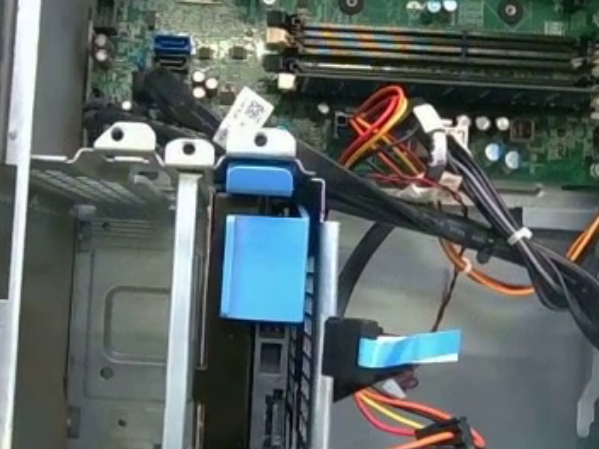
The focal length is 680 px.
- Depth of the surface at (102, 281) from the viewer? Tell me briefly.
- About 0.315 meters.
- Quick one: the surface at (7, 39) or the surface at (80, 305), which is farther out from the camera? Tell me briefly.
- the surface at (80, 305)
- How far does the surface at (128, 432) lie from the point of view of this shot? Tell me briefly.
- Somewhere near 0.312 meters.
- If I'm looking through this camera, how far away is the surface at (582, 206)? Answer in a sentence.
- I'd say 0.334 meters.
